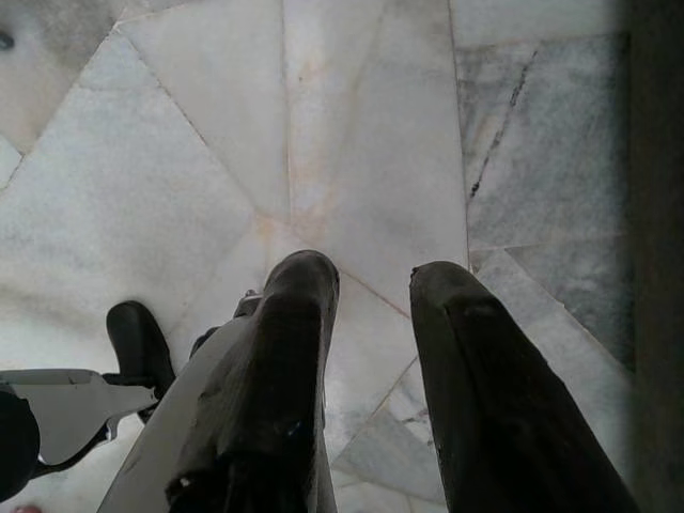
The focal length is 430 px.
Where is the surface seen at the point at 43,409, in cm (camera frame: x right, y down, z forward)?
(-24.3, 13.0, 35.6)

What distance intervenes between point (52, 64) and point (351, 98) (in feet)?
1.424

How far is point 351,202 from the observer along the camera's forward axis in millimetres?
642

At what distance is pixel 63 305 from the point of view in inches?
25.48

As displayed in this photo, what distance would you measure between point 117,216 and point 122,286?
105mm

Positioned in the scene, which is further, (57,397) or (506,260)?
(506,260)

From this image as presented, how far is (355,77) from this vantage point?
0.631 meters

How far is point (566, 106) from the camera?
0.637 metres

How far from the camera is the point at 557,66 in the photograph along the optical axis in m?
0.633

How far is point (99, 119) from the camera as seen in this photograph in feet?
2.067

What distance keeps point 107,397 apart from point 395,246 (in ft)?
1.354

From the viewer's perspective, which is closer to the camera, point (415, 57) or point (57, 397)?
point (57, 397)

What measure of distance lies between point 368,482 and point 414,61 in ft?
2.114

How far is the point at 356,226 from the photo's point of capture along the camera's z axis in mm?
644

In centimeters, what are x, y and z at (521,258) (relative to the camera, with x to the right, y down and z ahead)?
(27.5, 0.9, 65.1)

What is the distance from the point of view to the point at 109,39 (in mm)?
623

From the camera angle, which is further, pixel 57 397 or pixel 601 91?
pixel 601 91

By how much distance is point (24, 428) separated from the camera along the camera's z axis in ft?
1.096

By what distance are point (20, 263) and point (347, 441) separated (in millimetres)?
562

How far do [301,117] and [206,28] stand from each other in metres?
0.186

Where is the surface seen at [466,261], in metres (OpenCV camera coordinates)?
(0.192, 0.014, 0.650)
